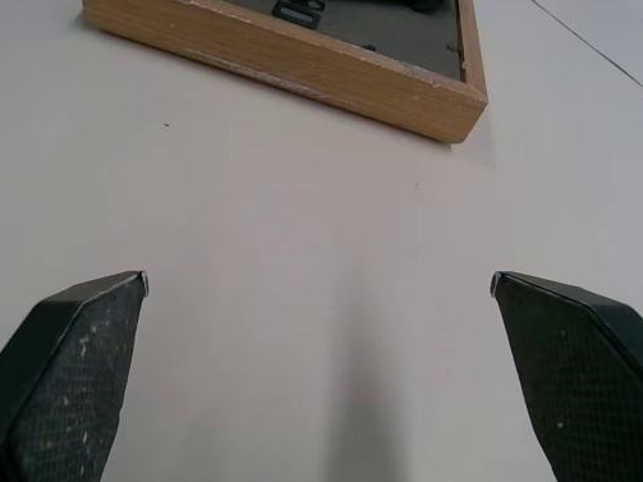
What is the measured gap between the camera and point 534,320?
0.294ft

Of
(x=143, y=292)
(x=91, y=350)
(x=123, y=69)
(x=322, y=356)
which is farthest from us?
(x=123, y=69)

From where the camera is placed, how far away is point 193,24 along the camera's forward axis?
195 mm

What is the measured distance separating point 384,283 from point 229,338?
0.055 meters

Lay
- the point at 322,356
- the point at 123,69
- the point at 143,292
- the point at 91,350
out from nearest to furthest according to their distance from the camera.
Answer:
the point at 91,350
the point at 143,292
the point at 322,356
the point at 123,69

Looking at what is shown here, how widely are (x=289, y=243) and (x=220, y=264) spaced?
25 millimetres

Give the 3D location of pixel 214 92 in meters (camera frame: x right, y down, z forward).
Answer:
(-0.043, -0.059, 0.201)

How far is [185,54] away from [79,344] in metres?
0.167

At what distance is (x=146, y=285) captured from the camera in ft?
0.326

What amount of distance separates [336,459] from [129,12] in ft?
0.583

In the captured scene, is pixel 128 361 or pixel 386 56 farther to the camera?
pixel 386 56

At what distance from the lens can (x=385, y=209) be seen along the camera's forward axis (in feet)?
0.617

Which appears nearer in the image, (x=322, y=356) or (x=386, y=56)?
(x=322, y=356)

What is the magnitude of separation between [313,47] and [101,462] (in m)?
0.167

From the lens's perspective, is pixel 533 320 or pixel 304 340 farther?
pixel 304 340

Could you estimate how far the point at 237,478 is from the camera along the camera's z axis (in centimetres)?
11.0

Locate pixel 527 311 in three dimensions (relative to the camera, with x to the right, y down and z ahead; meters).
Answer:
(0.037, 0.013, 0.092)

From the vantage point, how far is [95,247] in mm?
137

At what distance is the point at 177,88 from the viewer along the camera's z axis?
7.72 inches

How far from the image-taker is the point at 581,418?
0.244 ft

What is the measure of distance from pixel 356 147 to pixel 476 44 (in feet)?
0.298

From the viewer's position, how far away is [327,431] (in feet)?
0.407

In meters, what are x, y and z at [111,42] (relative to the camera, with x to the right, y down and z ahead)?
(-0.085, -0.081, 0.202)
